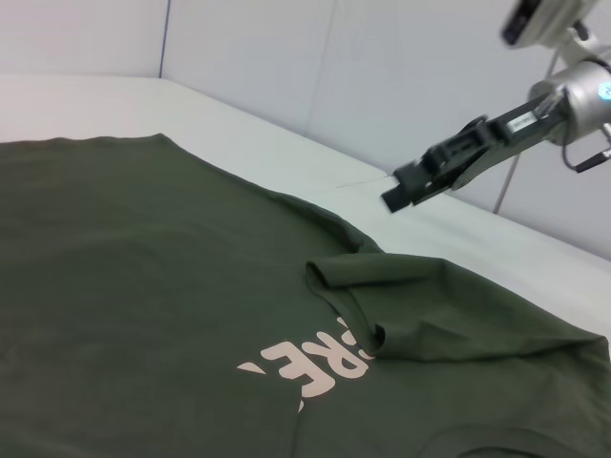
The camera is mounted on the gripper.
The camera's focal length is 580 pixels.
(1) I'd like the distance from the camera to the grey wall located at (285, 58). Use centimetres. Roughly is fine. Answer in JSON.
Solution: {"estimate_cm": 105}
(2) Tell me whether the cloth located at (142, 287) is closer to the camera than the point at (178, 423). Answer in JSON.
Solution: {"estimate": false}
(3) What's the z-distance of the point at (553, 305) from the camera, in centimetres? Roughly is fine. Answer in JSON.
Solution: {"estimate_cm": 62}
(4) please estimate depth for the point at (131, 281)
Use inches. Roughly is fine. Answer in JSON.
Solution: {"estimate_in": 18}
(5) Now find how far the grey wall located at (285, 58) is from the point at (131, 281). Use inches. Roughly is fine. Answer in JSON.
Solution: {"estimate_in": 27}
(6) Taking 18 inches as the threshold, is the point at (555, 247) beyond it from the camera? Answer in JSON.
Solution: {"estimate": true}
